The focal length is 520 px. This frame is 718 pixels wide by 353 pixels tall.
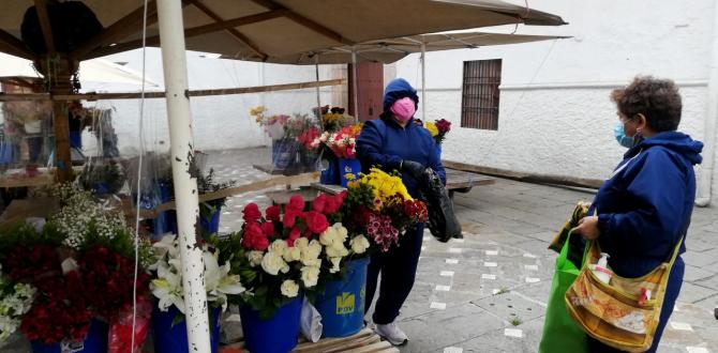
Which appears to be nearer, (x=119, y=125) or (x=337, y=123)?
(x=119, y=125)

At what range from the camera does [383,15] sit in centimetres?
246

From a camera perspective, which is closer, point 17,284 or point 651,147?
point 17,284

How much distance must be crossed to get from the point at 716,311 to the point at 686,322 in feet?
0.70

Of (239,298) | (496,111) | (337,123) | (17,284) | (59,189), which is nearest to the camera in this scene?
(17,284)

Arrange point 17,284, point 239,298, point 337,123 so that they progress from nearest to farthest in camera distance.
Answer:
1. point 17,284
2. point 239,298
3. point 337,123

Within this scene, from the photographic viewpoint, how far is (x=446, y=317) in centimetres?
362

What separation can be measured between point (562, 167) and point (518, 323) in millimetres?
5678

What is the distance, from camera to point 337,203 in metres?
2.43

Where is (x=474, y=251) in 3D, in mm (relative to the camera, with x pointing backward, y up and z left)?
(-5086, -742, -1132)

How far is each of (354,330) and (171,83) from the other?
1588mm

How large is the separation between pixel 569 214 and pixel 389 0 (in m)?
5.36

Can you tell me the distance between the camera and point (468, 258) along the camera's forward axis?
16.1ft

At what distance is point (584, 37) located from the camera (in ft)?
26.2

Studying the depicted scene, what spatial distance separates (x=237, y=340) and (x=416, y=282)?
2205 millimetres

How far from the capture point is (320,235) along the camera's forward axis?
88.9 inches

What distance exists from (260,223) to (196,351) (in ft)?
2.64

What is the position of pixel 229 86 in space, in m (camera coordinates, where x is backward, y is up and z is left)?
(-13.15, 2.30, 3.28)

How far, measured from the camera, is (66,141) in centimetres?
250

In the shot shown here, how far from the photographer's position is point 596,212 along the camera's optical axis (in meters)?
2.25

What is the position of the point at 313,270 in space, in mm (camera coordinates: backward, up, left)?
(-2176, -394, 191)

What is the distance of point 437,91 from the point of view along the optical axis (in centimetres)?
1093
